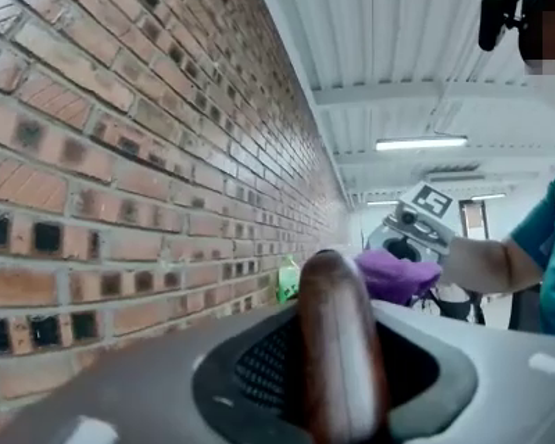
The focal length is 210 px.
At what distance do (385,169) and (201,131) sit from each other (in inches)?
161.35

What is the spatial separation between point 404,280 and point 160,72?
1.785ft

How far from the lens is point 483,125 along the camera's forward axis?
192.5 cm

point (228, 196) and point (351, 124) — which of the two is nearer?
point (228, 196)

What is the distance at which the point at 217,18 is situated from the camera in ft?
1.576

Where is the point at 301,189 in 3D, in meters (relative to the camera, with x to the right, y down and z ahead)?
(0.154, -0.211, 1.344)

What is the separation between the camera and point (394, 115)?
7.186 feet

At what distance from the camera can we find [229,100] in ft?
1.972

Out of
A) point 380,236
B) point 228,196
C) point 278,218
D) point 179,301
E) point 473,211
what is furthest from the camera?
point 473,211

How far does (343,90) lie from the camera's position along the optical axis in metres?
1.860

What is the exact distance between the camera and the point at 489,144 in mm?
2368

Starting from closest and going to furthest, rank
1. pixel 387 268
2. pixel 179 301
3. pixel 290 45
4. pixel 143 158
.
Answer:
pixel 387 268, pixel 143 158, pixel 179 301, pixel 290 45

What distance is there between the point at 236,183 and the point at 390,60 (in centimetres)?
188.0

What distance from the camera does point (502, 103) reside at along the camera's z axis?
1.395 m

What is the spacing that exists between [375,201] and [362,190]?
14.94 inches

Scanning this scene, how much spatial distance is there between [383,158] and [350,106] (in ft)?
5.436

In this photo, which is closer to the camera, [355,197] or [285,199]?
[285,199]

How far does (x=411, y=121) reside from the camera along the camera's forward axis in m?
2.241

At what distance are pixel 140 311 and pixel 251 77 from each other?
0.812m

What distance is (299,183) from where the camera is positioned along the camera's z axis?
129.3 cm

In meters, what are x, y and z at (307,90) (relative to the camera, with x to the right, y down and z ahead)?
(0.211, -1.078, 1.527)

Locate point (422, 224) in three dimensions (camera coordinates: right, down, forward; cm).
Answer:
(19.5, 0.6, 24.2)

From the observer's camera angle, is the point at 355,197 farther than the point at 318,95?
Yes
